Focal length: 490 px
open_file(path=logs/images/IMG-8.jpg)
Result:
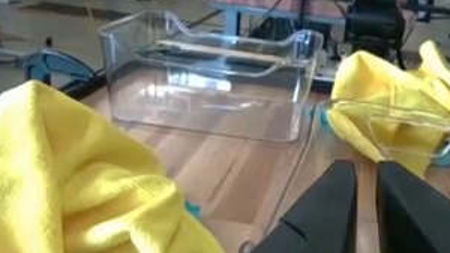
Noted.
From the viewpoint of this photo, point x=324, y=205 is 7.9 cm away.
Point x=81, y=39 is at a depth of 400.1 cm.
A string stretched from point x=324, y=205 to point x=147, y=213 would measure 24.3 cm.
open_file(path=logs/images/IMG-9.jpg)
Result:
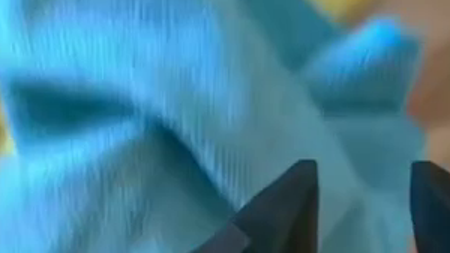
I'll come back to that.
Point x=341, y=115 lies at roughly 17.2 cm from the camera.
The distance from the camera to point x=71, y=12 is 14.3 cm.
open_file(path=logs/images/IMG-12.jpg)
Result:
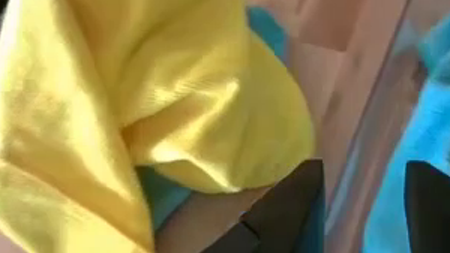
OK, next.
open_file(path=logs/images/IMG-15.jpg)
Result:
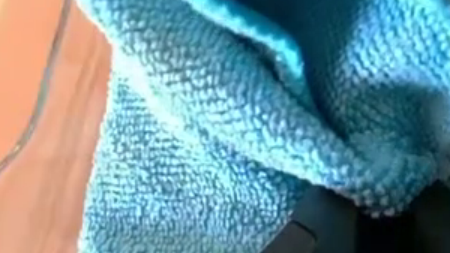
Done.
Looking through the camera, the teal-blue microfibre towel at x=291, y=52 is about 9.2 cm away.
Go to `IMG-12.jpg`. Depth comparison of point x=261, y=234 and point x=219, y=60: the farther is point x=219, y=60.
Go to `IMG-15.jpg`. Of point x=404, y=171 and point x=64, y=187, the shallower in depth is point x=404, y=171.
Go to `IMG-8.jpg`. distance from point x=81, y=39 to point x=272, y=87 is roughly 366.5 cm
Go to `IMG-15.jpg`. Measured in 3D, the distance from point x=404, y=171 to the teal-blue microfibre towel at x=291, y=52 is 3.1 cm.
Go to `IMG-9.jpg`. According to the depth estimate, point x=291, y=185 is 9.0 cm from the camera.
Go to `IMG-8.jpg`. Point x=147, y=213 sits 31.1 cm from the camera.
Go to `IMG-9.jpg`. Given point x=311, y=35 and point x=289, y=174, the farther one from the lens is point x=311, y=35.
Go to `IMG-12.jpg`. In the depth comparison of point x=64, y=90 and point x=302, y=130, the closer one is point x=64, y=90.
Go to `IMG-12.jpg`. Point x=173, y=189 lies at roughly 31.5 cm from the camera.
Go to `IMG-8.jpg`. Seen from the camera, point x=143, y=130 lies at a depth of 59.4 cm.
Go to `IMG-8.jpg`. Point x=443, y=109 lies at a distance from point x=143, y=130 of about 35.1 cm.
